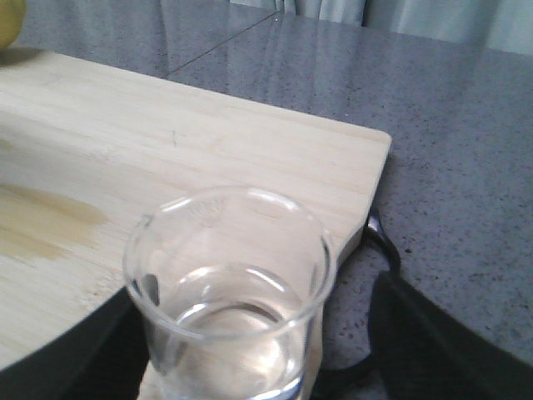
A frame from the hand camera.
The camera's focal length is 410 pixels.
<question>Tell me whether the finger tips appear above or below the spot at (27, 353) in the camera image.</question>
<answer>The finger tips appear above the spot at (27, 353) in the camera image.</answer>
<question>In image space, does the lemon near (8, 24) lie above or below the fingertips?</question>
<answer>In the image, the lemon near (8, 24) is above the fingertips.</answer>
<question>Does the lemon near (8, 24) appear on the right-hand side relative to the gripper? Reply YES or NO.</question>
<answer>NO</answer>
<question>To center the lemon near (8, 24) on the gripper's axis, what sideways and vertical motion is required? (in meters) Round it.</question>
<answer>In the end effector's frame, pointing the fingers straight at the lemon near (8, 24) calls for a shift of 0.20 meters left and 0.08 meters up.</answer>
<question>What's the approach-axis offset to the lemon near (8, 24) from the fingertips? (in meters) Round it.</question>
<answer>Projected onto the approach axis, the distance from the fingertips to the lemon near (8, 24) comes to 0.25 meters.</answer>
